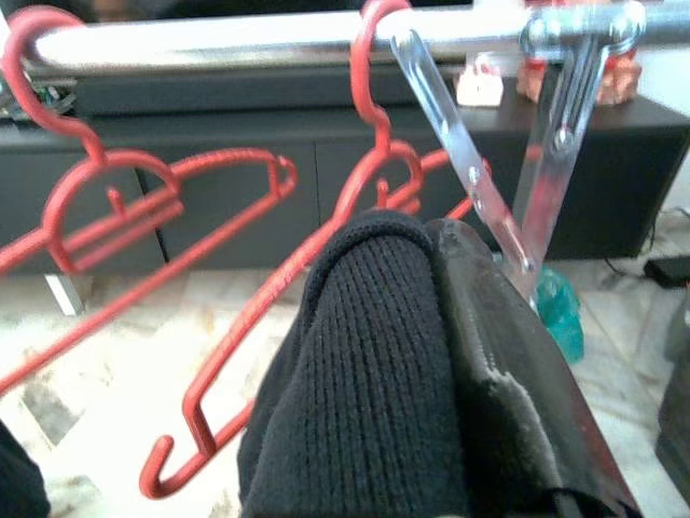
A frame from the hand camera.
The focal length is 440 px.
Input: What depth would a depth sensor at the camera report for the spot at pixel (659,299), in inches?
Output: 48.0 in
Input: is the spot at pixel (613,297) nearer to camera compared to the spot at pixel (637,106)
Answer yes or no.
Output: no
Input: From this vantage point, how far off is the spot at pixel (128,436), in inches?
Output: 36.8 in
Input: Calculate the distance from the spot at pixel (637,106) to the spot at pixel (74,491). Answer in inches.
Output: 54.8 in
Input: Depth to the spot at pixel (74,491), please. Answer in inches.
Output: 33.5 in
Input: Please tell me the depth of the spot at pixel (458,294) as seen from the camera. Answer in inches.
Output: 2.7 in
Input: How far off is the spot at pixel (161,338) from whoever took this picture, in inches?
Output: 45.2 in
